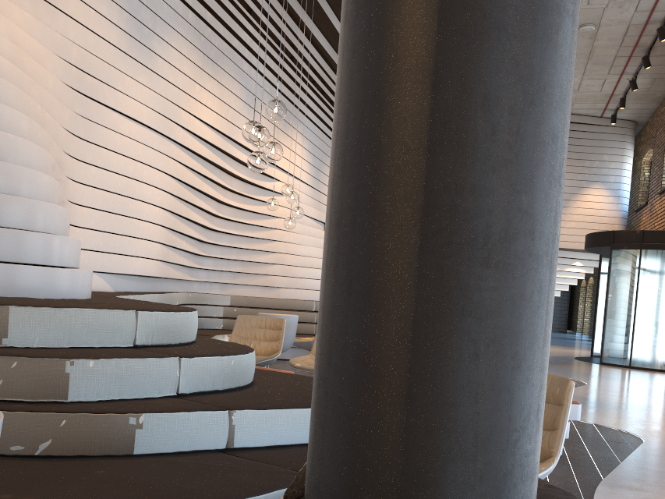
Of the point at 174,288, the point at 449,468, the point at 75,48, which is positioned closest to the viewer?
the point at 449,468

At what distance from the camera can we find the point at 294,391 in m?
3.35

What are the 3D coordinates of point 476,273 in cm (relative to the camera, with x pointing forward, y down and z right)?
(95, 3, 20)

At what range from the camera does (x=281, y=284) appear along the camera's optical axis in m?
10.8

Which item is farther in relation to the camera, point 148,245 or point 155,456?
point 148,245

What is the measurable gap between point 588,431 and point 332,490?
5686 mm

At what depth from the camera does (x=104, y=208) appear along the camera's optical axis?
6068 millimetres

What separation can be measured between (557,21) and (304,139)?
35.2 ft

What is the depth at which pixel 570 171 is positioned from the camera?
18.5 meters

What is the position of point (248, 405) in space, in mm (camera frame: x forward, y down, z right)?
(2859, 659, -357)

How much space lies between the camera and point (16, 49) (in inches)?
183

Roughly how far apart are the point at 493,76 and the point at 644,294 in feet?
46.4

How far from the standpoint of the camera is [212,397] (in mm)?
2982

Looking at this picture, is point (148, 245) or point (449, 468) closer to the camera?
point (449, 468)

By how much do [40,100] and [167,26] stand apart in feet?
8.17

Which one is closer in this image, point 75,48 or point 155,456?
point 155,456

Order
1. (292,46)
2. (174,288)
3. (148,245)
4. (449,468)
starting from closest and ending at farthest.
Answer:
(449,468), (148,245), (174,288), (292,46)

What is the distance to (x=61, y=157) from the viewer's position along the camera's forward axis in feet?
17.2

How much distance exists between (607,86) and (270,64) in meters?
9.36

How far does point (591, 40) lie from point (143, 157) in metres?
9.98

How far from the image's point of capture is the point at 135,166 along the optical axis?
258 inches

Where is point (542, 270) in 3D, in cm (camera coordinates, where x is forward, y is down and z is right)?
(101, 3, 31)

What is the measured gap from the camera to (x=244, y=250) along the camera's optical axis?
34.1 ft
